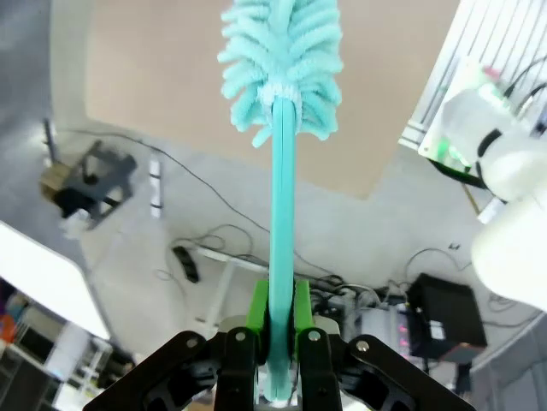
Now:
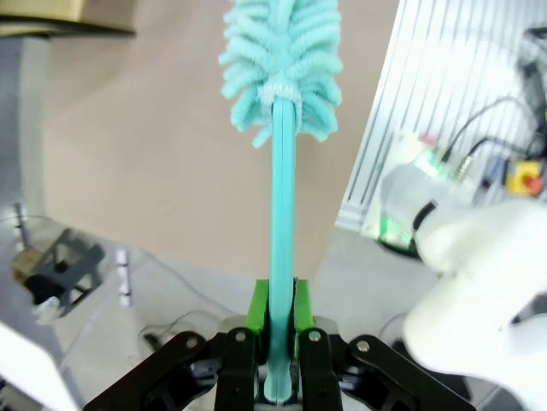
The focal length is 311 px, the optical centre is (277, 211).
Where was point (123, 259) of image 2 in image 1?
[156, 170]
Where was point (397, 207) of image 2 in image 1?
[458, 132]
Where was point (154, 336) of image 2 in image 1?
[184, 248]
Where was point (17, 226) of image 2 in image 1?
[45, 142]
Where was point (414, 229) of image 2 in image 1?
[479, 154]
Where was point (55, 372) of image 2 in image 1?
[83, 286]
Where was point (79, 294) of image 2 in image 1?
[109, 206]
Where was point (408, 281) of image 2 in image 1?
[440, 216]
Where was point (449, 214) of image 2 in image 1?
[518, 142]
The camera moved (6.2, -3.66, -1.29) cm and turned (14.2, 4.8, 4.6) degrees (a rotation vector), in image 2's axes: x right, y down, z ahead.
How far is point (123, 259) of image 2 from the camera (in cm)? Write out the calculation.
Match in image 1: (156, 170)
Lens distortion: too large to triangulate
Depth by eye: about 166.2 cm
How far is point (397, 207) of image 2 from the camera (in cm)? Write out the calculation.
Match in image 1: (458, 132)
Lens distortion: too large to triangulate
Depth by eye: about 56.6 cm
